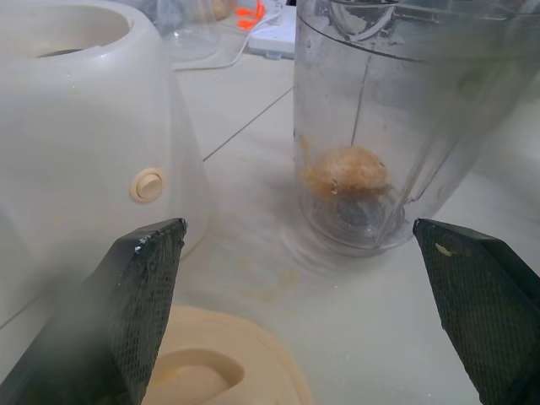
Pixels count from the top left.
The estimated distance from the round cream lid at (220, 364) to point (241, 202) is 14.7 cm.
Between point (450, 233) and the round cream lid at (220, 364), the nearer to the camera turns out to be point (450, 233).
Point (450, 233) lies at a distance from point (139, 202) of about 16.7 cm.
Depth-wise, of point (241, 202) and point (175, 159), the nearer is point (175, 159).
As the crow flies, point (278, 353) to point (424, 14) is 17.3 cm.
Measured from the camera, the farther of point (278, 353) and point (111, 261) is point (278, 353).
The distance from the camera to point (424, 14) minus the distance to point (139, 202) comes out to -8.2 cm.
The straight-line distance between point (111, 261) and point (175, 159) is 14.9 cm.
